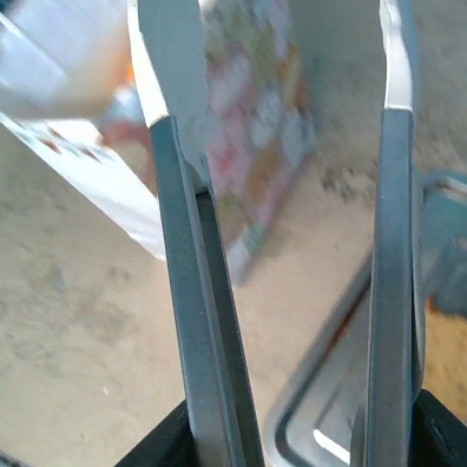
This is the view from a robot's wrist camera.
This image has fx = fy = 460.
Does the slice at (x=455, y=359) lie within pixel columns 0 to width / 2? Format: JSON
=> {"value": "no"}
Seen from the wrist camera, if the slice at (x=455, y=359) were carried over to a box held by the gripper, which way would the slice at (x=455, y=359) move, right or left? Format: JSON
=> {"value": "left"}
